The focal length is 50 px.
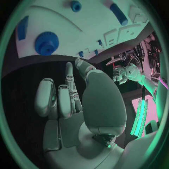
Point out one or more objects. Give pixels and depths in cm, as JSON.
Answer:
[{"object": "gear", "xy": [46, 43], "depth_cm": 6.6}]

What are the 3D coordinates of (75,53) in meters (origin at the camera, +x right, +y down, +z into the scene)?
(-0.036, -0.113, 0.193)

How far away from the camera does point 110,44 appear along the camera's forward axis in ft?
0.630

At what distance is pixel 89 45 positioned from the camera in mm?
174

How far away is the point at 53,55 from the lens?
0.455ft

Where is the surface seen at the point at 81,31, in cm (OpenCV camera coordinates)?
(-0.4, -11.1, 9.5)

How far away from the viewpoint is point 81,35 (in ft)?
0.355

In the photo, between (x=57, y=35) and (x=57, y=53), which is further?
(x=57, y=53)

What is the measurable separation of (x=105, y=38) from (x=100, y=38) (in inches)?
0.91

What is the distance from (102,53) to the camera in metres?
0.336

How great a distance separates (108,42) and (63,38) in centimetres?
20.0

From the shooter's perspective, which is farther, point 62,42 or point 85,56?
point 85,56

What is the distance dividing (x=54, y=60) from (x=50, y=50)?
0.293ft

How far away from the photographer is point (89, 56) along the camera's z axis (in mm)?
300

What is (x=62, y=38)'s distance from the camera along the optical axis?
94 mm

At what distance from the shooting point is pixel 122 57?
1.104m

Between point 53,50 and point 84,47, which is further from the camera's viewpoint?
point 84,47
